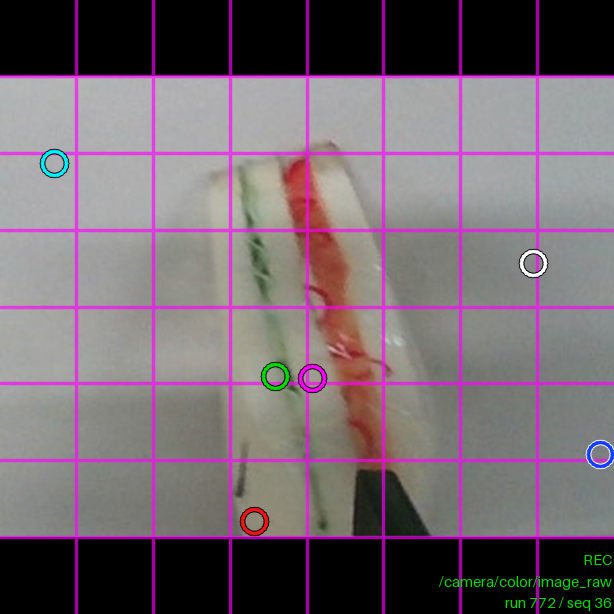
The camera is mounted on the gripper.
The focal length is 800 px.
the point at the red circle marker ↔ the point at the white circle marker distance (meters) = 0.14
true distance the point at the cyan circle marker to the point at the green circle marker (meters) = 0.11
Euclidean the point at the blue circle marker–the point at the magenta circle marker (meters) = 0.14
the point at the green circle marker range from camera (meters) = 0.24
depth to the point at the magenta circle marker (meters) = 0.24
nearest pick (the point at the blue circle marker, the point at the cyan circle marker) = point at the cyan circle marker
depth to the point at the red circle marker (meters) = 0.24
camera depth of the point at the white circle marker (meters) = 0.30
